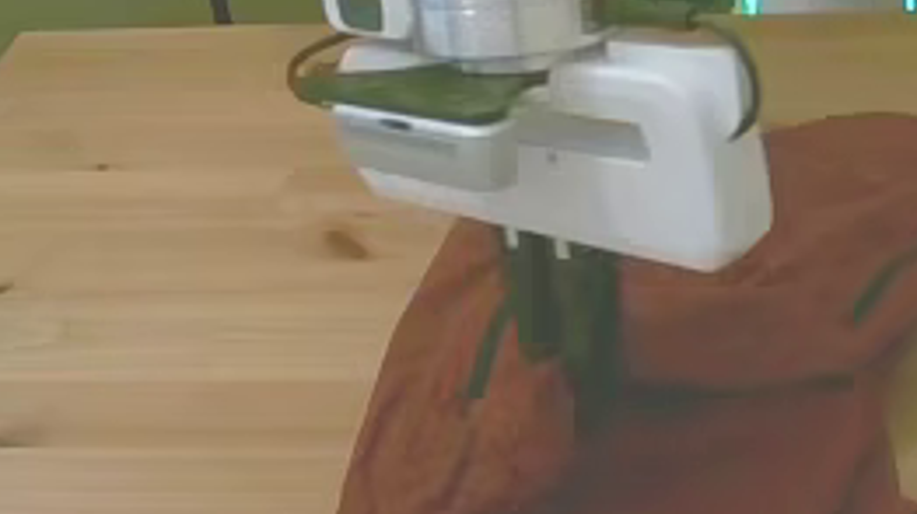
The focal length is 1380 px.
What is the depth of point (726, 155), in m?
0.477
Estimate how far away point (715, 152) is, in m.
0.473
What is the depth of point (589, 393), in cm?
57.2
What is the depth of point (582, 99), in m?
0.500
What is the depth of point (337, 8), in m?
0.556
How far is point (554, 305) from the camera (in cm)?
55.6
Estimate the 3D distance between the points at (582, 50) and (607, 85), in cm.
2.3
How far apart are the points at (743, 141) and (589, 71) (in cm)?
6.1
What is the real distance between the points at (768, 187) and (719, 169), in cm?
3.0
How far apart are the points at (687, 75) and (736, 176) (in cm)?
4.0
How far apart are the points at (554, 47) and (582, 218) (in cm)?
6.9
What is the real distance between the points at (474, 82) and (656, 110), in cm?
7.8
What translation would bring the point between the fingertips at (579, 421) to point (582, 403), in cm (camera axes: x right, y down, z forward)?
0.2, -1.1, -1.6
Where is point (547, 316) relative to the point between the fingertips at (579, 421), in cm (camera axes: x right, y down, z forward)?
-1.2, -4.8, -2.5
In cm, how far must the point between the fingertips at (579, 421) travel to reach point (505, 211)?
10.4
